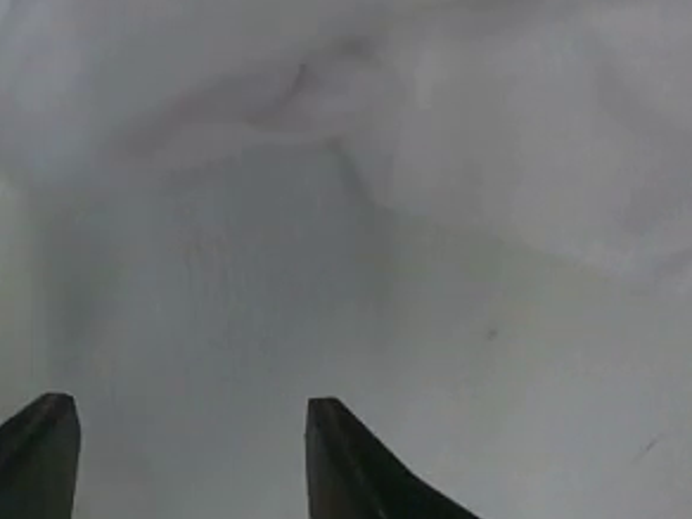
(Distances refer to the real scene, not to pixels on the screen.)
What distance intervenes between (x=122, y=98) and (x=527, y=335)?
13.7 cm

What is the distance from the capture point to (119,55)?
23.1cm

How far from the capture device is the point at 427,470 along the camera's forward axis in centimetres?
31.2

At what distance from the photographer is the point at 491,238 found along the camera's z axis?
0.266 m

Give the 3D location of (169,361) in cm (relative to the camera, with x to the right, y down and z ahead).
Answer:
(-5.5, 3.1, 28.2)

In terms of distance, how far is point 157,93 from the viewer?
0.236 metres

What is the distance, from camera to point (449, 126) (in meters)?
0.247

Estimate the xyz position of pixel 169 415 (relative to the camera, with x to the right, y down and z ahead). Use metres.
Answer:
(-0.057, 0.050, 0.294)

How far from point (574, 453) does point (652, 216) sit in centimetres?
8.8

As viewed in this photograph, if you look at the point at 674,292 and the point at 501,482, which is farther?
the point at 501,482

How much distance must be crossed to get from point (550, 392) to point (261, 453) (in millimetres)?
94

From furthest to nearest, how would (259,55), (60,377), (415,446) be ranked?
(415,446) → (60,377) → (259,55)

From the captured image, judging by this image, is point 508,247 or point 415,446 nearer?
point 508,247

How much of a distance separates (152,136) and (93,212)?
1.15 inches

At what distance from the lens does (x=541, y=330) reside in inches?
11.17

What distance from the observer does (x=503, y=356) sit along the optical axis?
0.289 meters

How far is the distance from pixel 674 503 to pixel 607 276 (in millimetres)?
100

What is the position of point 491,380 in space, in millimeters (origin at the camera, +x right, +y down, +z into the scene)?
(44, 37, 293)

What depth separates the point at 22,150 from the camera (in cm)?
24.2

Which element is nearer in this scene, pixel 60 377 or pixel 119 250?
pixel 119 250

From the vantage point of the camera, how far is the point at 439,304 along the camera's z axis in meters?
0.277

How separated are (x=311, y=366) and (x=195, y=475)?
0.200 ft

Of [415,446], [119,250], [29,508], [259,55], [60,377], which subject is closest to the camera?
[29,508]
